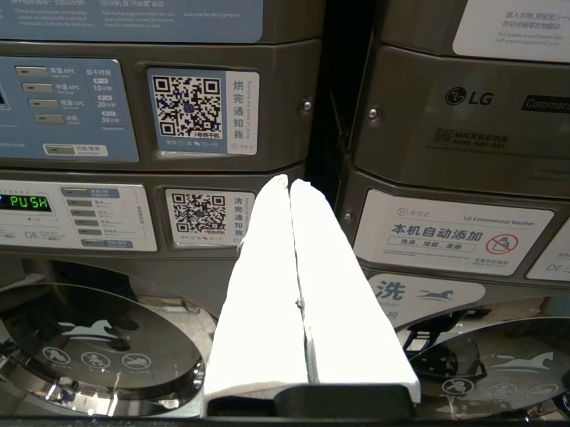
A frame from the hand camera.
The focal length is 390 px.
Q1. Compared with the surface at x=469, y=118, is the surface at x=389, y=278 farther from the camera?
A1. yes

Q2. Which object has the greater depth, the surface at x=82, y=338 or the surface at x=490, y=287? Reply in plain English.
A2. Of the pair the surface at x=82, y=338 and the surface at x=490, y=287, the one farther out is the surface at x=82, y=338.

Q3. Tell me whether the surface at x=167, y=335 is closer to the camera than the surface at x=200, y=108.
A3. no

Q4. Depth of the surface at x=331, y=150 from the viewer? Reply in plain English.
A4. In camera coordinates, the surface at x=331, y=150 has a depth of 45.0 cm.

Q5. need distance the surface at x=389, y=278 to the surface at x=82, y=338
Reply in plain English.
A5. The surface at x=389, y=278 and the surface at x=82, y=338 sit about 51.7 cm from each other.

